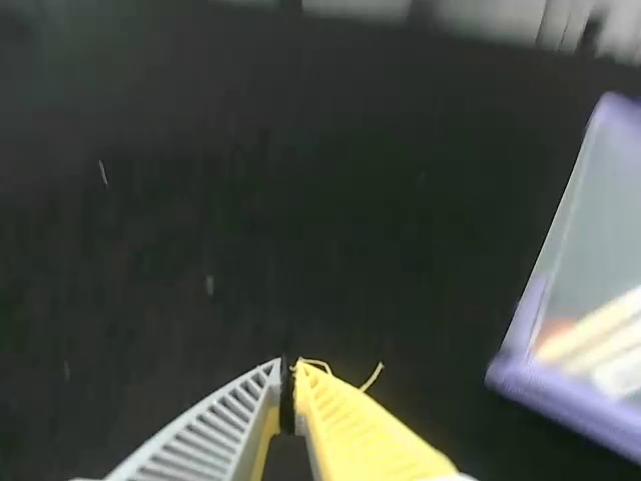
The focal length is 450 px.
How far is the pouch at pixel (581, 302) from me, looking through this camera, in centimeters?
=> 25.7 cm.
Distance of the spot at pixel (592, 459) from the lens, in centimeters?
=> 22.0 cm.
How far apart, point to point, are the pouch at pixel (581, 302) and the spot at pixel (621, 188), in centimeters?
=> 9.3 cm.
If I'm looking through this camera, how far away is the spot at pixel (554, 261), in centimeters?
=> 26.9 cm.
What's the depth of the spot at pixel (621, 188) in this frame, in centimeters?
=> 29.6 cm.
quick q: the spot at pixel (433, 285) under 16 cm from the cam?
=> No.
